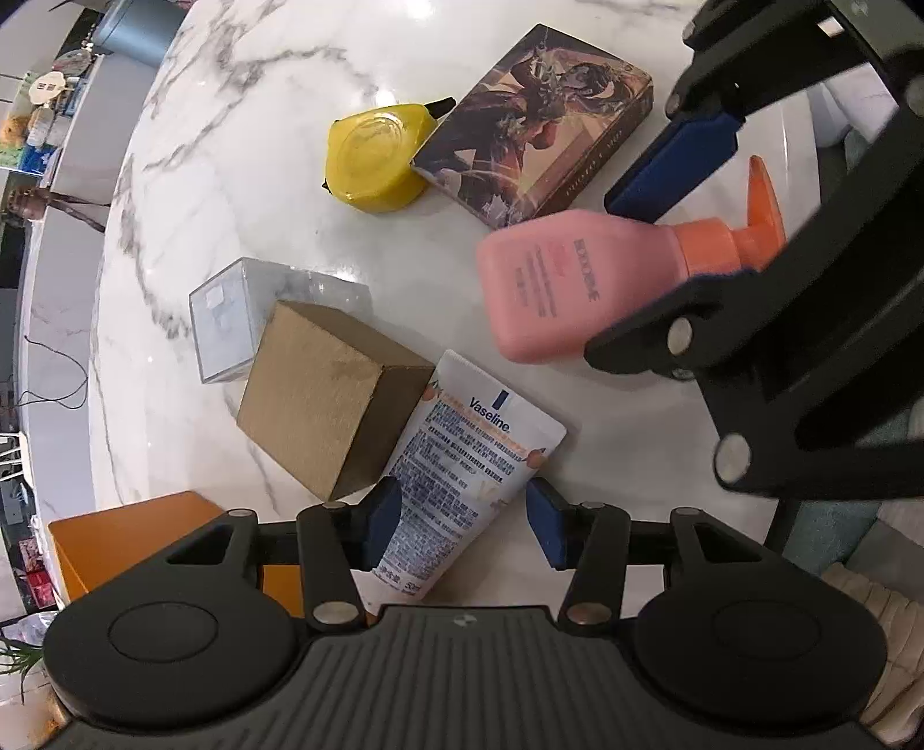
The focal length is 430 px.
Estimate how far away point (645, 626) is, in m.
0.052
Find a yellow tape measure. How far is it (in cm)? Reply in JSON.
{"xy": [375, 158], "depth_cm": 15.9}
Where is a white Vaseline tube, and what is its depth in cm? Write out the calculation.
Location: (462, 467)
Endpoints: (394, 449), (494, 518)
Size in the image = √((494 - 394)² + (518 - 449)²) = 121 px
Real size ≈ 4.6 cm
Distance = focal length · real size / size in the image = 430 · 4.6 / 121 = 16.3 cm
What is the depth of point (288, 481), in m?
0.212
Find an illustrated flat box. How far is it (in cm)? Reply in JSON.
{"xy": [537, 121], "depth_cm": 13.1}
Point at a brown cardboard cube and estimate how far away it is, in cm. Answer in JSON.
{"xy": [323, 398], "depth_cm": 14.4}
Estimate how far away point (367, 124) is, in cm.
16.1
